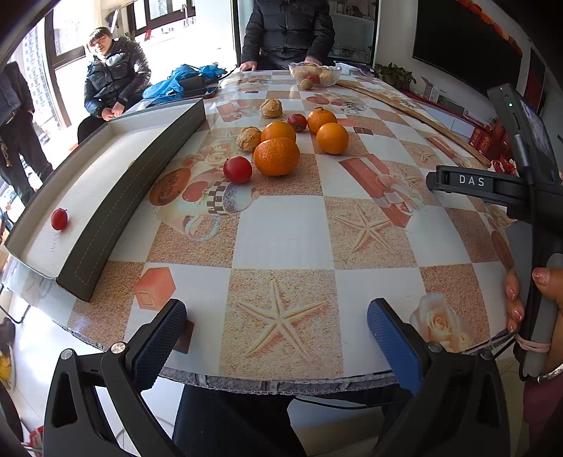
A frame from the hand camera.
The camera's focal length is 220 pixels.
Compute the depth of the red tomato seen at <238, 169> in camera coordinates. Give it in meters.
0.164 m
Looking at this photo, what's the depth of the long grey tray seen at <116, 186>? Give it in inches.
5.2 in
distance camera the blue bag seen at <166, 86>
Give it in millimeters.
391 mm
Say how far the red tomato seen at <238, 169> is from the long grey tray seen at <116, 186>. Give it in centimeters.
10.0 cm
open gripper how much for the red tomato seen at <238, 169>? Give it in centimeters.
2.4 cm
